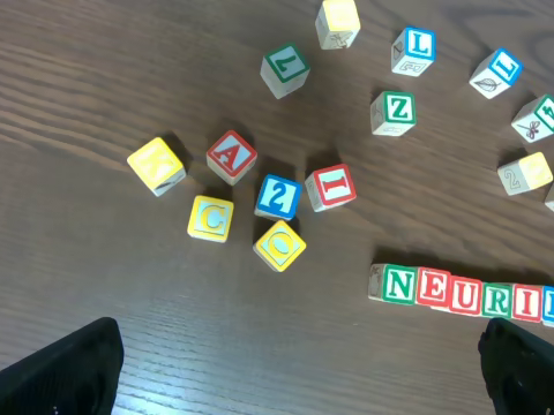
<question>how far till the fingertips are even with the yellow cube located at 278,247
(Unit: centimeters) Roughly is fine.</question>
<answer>18</answer>
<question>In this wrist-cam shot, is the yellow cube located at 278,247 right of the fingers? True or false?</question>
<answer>False</answer>
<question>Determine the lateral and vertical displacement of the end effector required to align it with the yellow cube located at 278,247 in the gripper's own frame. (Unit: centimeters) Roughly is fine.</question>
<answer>1 to the left and 8 down</answer>
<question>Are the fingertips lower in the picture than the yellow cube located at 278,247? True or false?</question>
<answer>True</answer>
